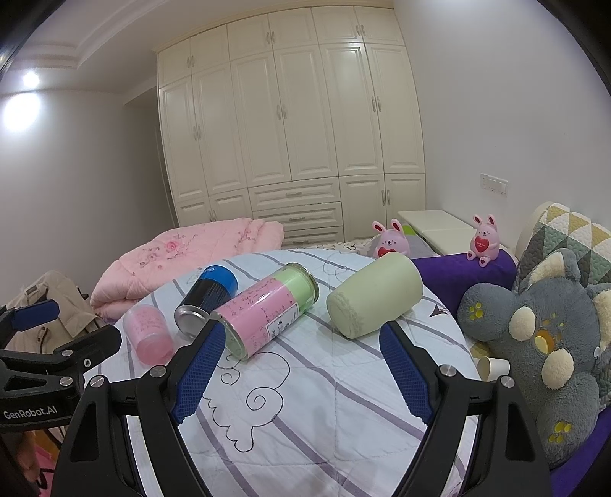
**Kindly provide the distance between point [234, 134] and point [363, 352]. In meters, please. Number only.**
2.02

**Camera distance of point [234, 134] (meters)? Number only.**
1.75

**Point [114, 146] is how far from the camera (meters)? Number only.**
1.97

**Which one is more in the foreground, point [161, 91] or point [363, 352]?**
point [363, 352]

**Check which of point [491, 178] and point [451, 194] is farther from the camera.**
point [451, 194]

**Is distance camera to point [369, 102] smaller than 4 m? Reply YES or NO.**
YES

